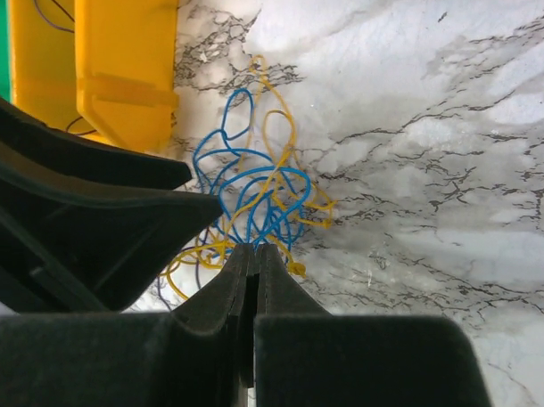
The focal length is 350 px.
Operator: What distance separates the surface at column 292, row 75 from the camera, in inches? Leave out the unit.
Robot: 8.5
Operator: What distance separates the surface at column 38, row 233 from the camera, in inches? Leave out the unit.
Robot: 5.0
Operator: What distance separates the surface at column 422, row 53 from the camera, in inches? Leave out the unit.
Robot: 6.7
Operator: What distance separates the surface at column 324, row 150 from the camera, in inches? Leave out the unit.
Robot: 8.1
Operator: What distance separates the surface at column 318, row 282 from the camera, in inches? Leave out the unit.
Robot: 8.5
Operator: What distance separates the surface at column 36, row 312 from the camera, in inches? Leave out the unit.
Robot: 5.5
